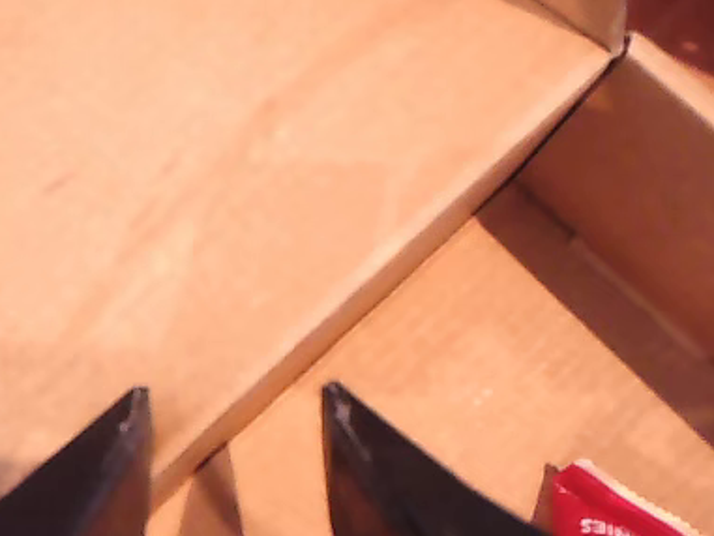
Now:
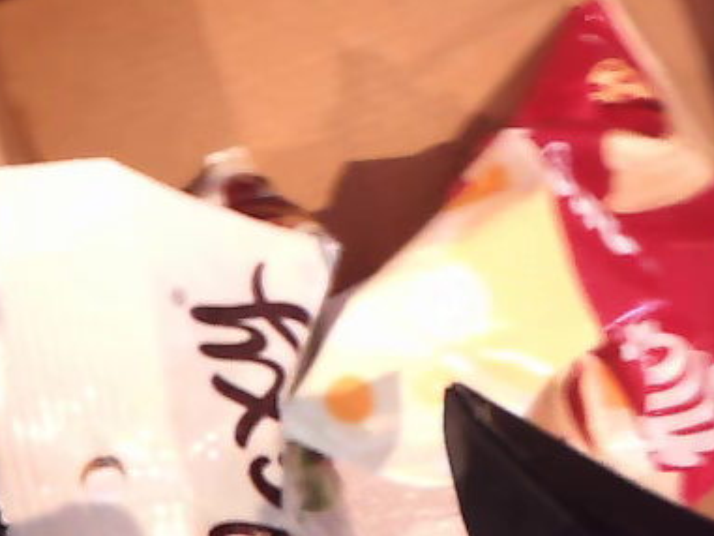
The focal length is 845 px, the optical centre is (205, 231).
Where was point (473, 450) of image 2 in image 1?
on the gripper
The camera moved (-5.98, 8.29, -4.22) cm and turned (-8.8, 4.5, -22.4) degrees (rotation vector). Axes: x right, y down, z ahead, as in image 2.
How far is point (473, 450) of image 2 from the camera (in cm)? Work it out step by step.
Same point in image 1: it moves with the camera, so can't triangulate
Depth ≈ 11.8 cm
